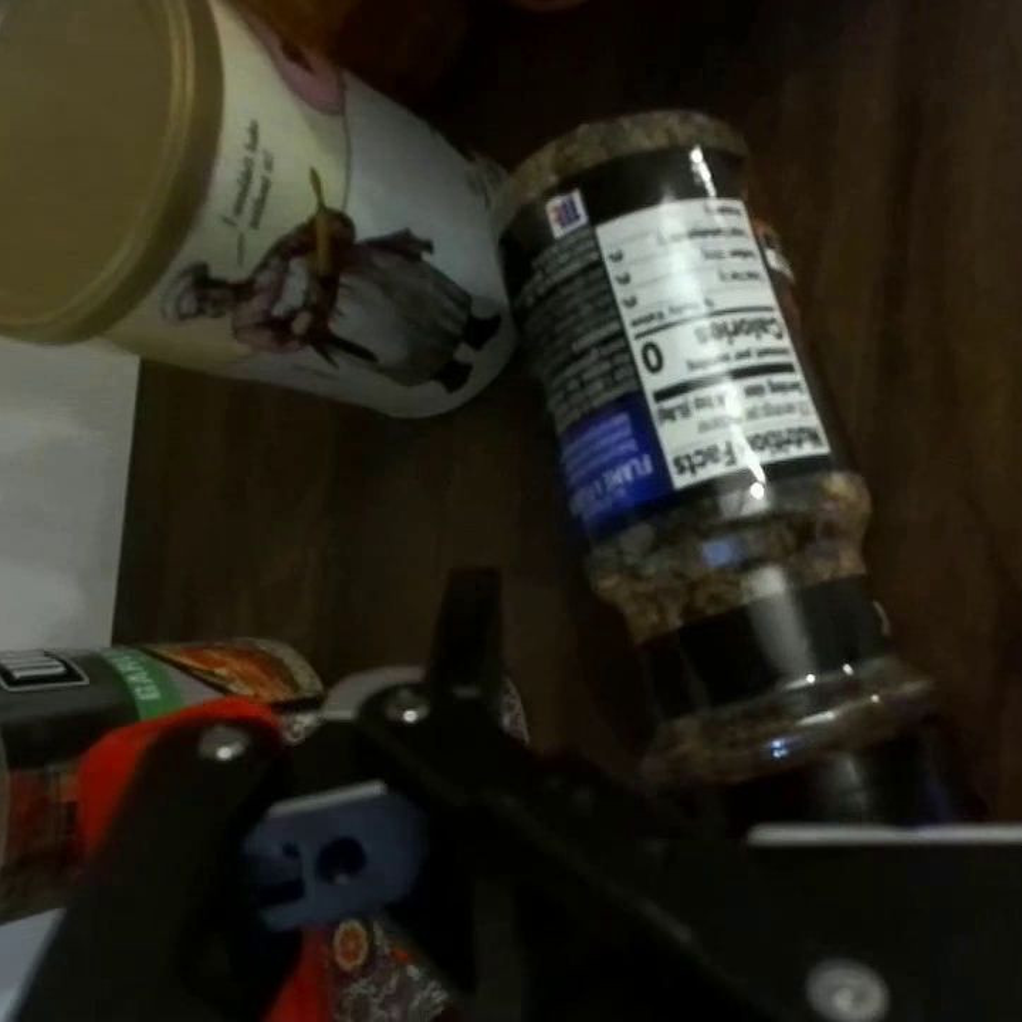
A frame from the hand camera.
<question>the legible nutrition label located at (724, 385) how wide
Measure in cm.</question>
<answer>2.7</answer>
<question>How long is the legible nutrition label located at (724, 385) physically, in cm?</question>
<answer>4.7</answer>
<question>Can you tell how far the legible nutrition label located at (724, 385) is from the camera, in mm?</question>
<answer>167</answer>
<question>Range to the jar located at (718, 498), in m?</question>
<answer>0.165</answer>
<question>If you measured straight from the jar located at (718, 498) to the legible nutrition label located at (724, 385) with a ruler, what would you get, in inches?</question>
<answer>0.7</answer>
